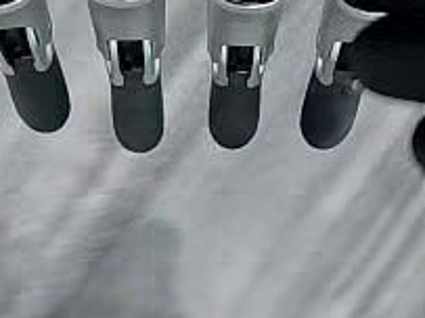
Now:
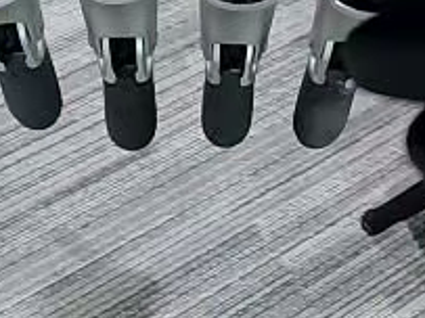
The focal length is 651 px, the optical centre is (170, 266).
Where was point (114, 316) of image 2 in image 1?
out of view
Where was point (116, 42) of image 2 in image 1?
on the gripper
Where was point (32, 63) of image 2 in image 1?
on the gripper
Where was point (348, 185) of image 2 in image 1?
out of view
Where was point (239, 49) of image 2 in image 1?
on the gripper
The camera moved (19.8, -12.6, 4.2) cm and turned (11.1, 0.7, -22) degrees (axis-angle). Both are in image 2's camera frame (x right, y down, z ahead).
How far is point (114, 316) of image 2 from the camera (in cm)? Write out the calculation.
Match in image 1: out of view, so can't triangulate
Depth by eye ≈ 55.4 cm
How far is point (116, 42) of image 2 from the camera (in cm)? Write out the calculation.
Match in image 1: it moves with the camera, so can't triangulate
Depth by eye ≈ 15.3 cm
